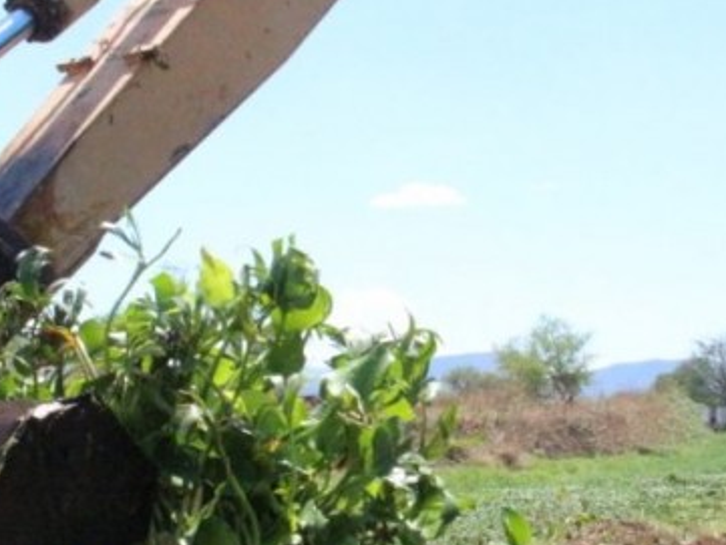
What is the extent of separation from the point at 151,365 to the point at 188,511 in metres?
0.29

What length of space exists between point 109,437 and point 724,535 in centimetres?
1127

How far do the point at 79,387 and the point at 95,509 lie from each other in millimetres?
313

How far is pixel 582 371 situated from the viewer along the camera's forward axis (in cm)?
6499

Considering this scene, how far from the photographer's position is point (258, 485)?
302 cm

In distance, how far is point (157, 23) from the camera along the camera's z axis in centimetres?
438

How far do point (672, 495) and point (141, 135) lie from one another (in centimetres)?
1832

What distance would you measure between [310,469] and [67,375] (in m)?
0.57

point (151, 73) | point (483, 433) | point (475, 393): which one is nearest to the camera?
point (151, 73)

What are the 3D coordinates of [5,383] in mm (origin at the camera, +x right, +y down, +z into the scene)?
(-763, 236, 3361)

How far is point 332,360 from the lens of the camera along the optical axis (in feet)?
10.6

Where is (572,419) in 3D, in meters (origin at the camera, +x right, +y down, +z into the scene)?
(5.89, 4.13, 44.39)

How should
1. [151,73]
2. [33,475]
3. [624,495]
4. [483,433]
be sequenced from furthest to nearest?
[483,433] → [624,495] → [151,73] → [33,475]

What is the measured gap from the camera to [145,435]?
9.96 feet

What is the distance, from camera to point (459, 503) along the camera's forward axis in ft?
10.5

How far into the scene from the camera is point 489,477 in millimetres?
31584

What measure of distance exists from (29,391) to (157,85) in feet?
3.99

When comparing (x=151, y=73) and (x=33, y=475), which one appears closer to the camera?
(x=33, y=475)

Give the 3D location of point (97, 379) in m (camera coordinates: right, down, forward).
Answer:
(-0.52, 0.21, 3.09)

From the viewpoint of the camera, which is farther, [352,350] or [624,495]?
[624,495]

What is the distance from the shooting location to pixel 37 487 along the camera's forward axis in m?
2.88

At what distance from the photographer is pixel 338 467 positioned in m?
3.12

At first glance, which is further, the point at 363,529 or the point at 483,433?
the point at 483,433
